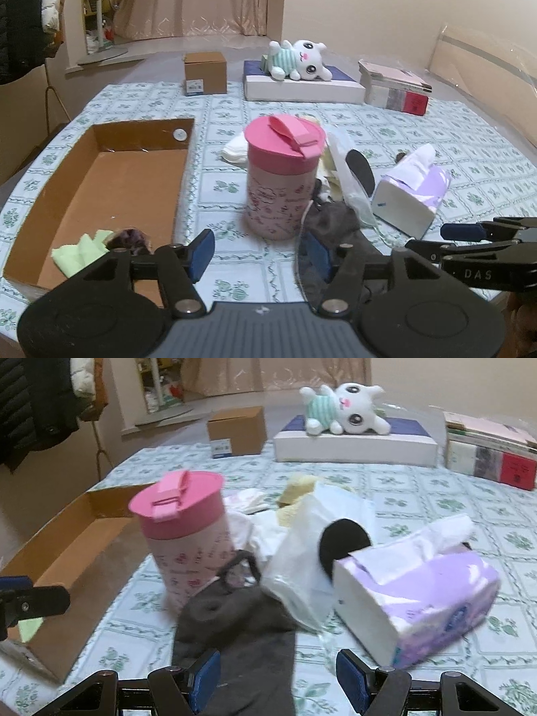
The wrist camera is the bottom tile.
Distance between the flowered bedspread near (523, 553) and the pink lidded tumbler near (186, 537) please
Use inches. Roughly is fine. roughly 17 in
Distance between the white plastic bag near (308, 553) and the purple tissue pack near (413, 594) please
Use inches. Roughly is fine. roughly 5 in
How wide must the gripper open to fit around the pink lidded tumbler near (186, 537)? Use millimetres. Somewhere near 79 mm.
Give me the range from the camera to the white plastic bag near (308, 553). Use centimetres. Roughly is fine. 31 cm.
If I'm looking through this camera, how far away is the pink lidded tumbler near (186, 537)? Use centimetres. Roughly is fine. Its depth is about 25 cm.
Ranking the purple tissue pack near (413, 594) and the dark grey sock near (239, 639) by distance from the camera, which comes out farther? The dark grey sock.
